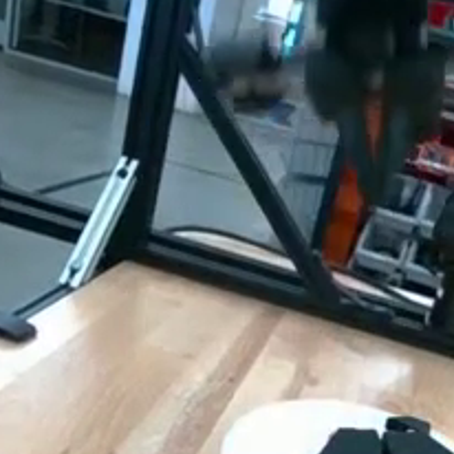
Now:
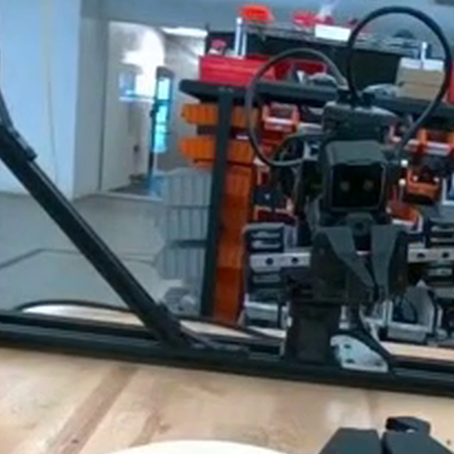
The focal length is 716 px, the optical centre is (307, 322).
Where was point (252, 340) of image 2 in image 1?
[397, 303]
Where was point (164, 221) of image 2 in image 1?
[288, 152]
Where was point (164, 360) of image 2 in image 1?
[310, 309]
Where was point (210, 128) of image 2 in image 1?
hidden
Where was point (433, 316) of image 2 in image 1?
out of view
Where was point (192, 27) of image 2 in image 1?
out of view
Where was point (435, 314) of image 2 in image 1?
out of view
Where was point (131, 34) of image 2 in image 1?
out of view
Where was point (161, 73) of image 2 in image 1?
out of view
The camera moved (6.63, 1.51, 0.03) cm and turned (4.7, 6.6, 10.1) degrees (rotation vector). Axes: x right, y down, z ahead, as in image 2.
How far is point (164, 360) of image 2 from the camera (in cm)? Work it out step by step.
In image 1: (310, 309)
Lens distortion: small
Corrected for the turn = (310, 309) rotated by (-4.7, -6.6, -10.1) degrees = (230, 375)
Shift in x = 230 - 164 = 66 px
Pixels from centre = 230 - 307 = -77 px
Depth = (focal length × move right - pixels from centre × move ahead) / shift = (716 × 6.63 - (-77) × 0.03) / 66 = (4747.08 - (-2.31)) / 66 = 4749.39 / 66 = 72.0 cm
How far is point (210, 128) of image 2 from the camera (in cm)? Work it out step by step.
In image 1: hidden, so can't triangulate
Estimated depth ≈ 251.6 cm
